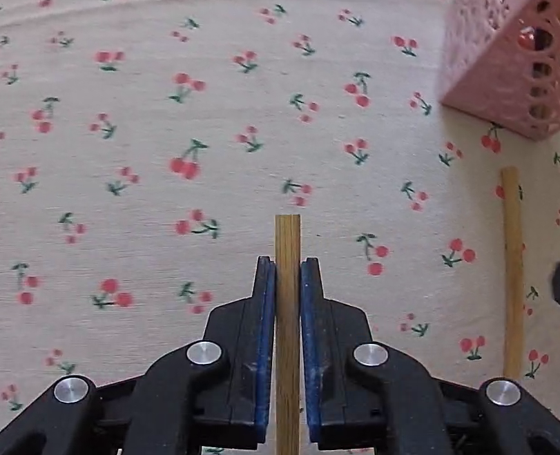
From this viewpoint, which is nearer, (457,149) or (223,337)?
(223,337)

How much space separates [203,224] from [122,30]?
106 mm

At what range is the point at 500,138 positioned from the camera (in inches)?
7.80

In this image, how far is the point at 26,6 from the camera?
18.2 centimetres

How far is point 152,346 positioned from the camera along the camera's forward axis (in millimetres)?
164

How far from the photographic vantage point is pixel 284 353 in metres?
0.12

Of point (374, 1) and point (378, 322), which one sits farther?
point (374, 1)

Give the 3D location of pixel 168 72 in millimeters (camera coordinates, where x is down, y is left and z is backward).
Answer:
(-71, 52, -184)

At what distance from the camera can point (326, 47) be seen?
0.639ft

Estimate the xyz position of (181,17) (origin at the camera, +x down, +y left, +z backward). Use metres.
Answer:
(-0.103, 0.050, -0.189)

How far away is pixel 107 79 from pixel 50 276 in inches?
3.71

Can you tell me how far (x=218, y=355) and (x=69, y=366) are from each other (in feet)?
0.38

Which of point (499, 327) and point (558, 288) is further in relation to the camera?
point (499, 327)

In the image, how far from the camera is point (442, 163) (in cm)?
19.1

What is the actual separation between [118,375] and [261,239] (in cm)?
8.3

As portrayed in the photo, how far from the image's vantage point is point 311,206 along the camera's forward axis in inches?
7.12

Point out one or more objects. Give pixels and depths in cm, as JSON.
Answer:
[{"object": "tablecloth", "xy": [82, 130], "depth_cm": 17.5}, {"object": "holder", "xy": [553, 48], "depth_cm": 13.2}, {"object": "wooden chopstick", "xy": [288, 407], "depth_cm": 12.6}]

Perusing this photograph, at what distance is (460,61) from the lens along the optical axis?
0.568ft
